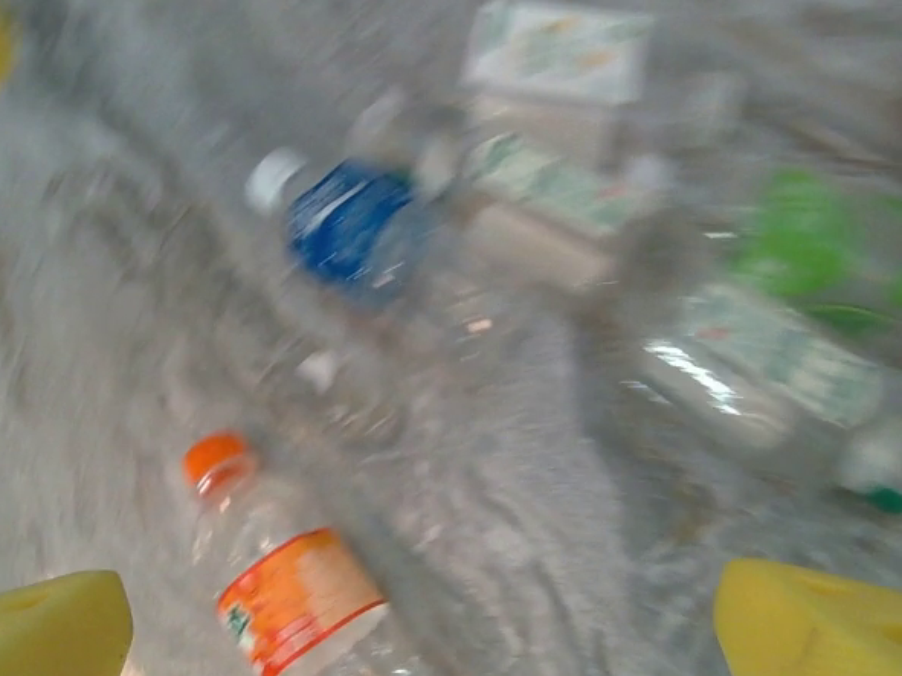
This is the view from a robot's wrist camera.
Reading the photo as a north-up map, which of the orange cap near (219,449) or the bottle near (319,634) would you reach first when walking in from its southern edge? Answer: the bottle
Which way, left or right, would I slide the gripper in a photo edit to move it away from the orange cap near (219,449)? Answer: right
